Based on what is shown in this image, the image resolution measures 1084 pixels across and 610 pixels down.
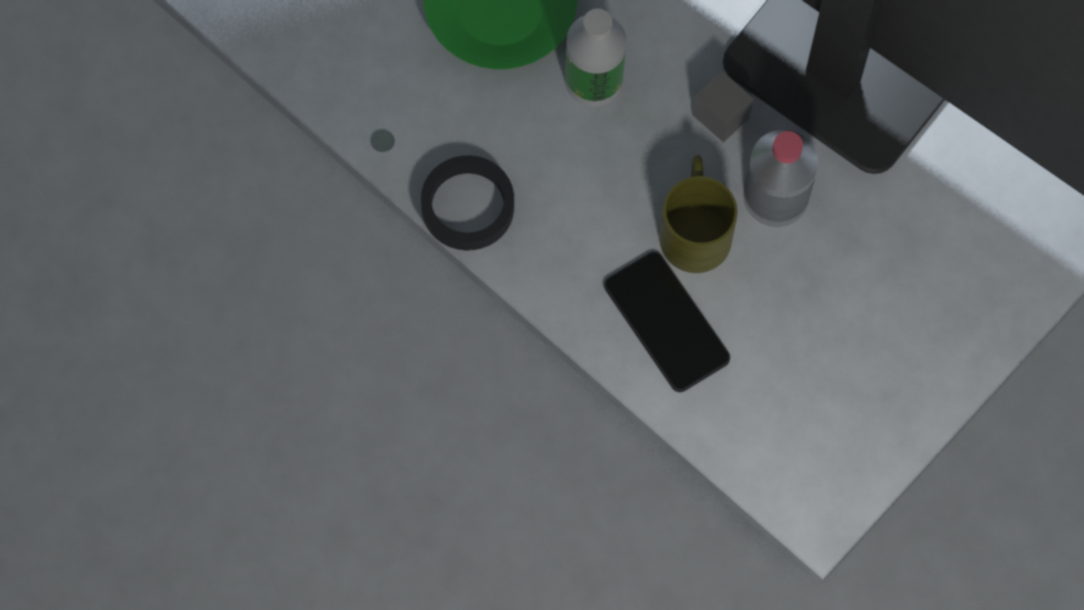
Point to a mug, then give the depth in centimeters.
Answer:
(698, 222), 301.9 centimeters

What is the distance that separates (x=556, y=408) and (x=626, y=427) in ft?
0.30

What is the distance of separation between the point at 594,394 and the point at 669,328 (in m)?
0.69

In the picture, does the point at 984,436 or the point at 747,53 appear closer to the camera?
the point at 747,53

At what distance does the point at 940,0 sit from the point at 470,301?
1.06 m

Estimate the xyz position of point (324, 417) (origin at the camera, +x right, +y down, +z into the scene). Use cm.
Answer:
(-27.7, 14.3, 364.2)

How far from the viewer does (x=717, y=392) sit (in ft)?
9.71

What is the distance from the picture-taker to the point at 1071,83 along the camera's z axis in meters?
2.76

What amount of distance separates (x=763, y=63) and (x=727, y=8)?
0.08m

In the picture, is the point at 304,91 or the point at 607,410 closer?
the point at 304,91

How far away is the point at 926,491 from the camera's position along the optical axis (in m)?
3.62

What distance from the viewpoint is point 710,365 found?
2.96 m

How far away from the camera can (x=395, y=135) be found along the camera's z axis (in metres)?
3.05

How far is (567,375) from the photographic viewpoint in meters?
3.66

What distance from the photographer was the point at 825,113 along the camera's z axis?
3.06 m

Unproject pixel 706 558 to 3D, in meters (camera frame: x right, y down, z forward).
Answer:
(0.206, 0.318, 3.586)

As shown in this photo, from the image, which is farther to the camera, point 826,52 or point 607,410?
point 607,410

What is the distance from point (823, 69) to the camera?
119.74 inches
